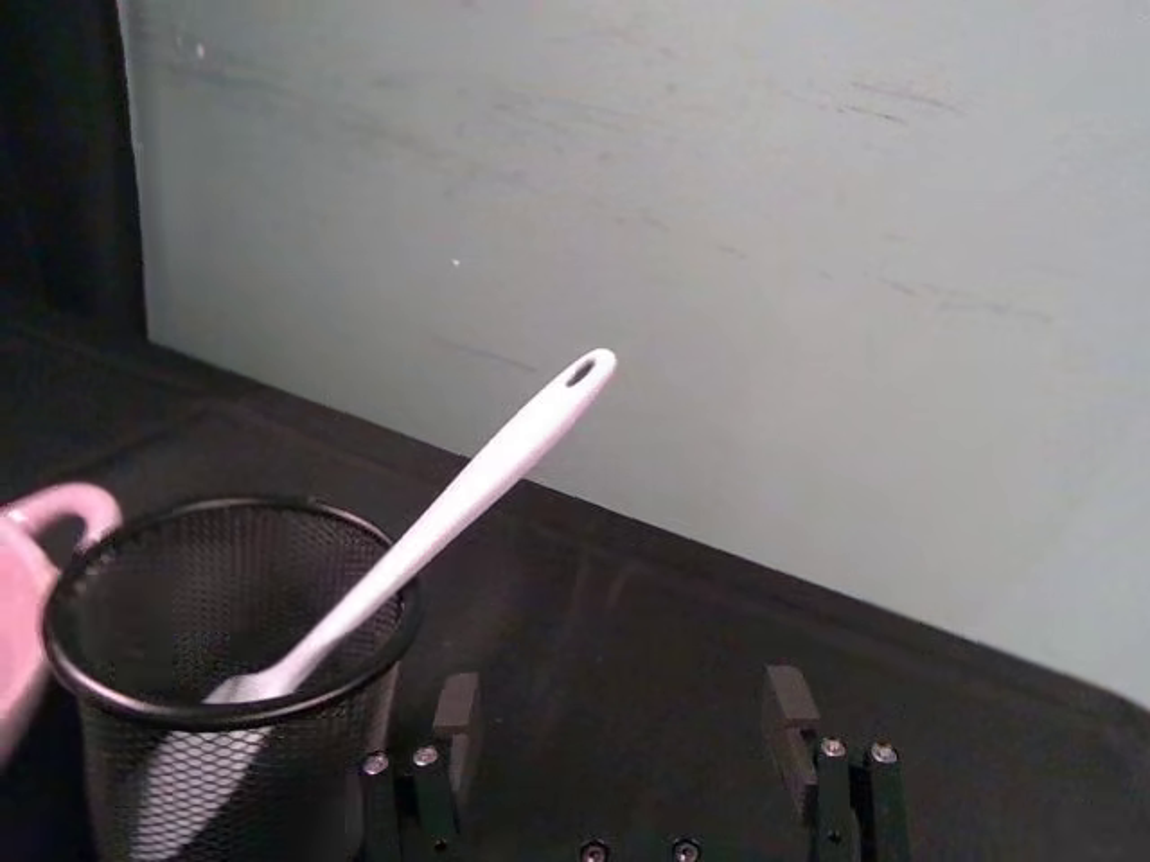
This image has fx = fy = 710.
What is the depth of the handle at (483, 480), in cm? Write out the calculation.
Physical size ≈ 13.6 cm
Opposite edges: (285, 679), (611, 353)
Size in pixels = √((611 − 285)² + (679 − 353)²) = 461 px
Distance from the camera = focal length × physical size / size in pixels = 710 × 13.6 / 461 = 20.9 cm
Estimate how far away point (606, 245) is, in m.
0.694
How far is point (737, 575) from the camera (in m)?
0.420
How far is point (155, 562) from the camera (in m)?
0.208
